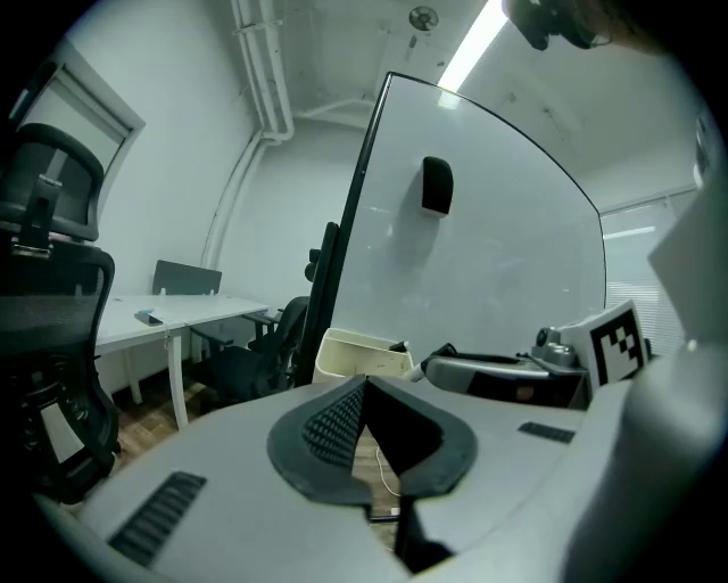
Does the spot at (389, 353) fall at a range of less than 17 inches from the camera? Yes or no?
yes
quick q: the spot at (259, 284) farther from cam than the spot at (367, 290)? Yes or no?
yes
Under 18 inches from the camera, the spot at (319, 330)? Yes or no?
yes
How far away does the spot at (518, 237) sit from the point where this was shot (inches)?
12.0
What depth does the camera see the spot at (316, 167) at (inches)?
68.9
